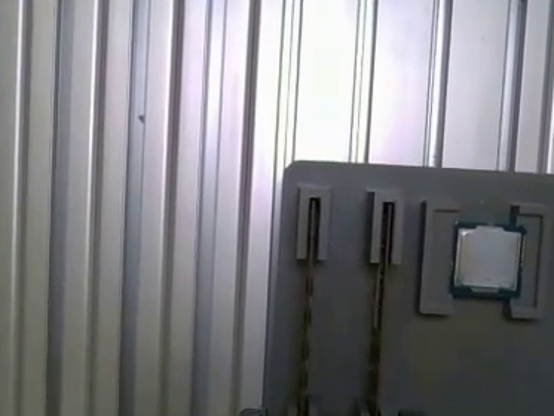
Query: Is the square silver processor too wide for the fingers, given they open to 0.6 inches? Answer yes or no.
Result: Yes.
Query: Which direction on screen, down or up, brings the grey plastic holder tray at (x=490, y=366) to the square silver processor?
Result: Up.
